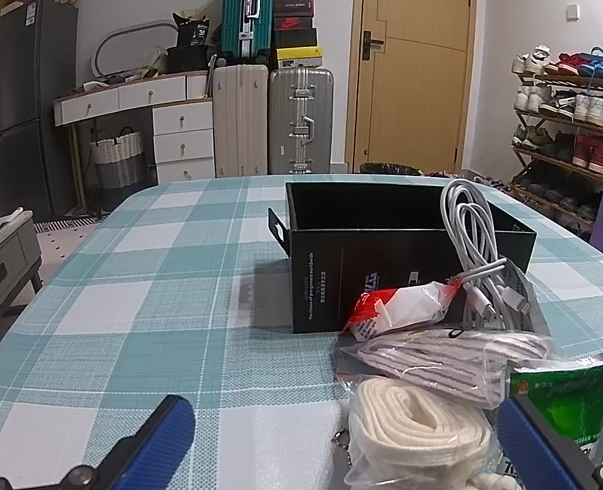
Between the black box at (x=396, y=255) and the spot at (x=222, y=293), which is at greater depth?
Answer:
spot at (x=222, y=293)
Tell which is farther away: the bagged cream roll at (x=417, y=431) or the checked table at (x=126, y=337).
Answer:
checked table
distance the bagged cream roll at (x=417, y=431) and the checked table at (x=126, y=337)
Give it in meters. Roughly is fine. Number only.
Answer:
0.20
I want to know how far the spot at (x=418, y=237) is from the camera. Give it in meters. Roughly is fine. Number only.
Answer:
0.21
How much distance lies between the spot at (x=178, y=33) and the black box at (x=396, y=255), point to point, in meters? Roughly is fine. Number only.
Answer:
2.07
